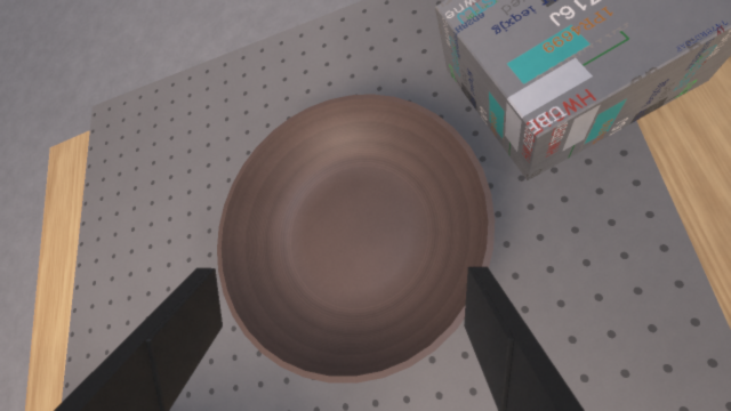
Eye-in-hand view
(1) Guess how far the surface at (553, 227) is from the lens. Give it in inches. A rough figure will do.
Solution: 8 inches
(2) How far apart, point to point, are the box @ (577, 65) and the bowl @ (354, 238), in inches? A rough figure will do.
Solution: 5 inches
(3) What is the depth value of the bowl @ (354, 238), in inches? A rough figure will do.
Solution: 9 inches
(4) The surface at (137, 102) closer than the box @ (577, 65)? (Y/N)
Solution: N
(5) Give me the depth of the surface at (90, 152). Give it in inches. A rough figure will do.
Solution: 13 inches
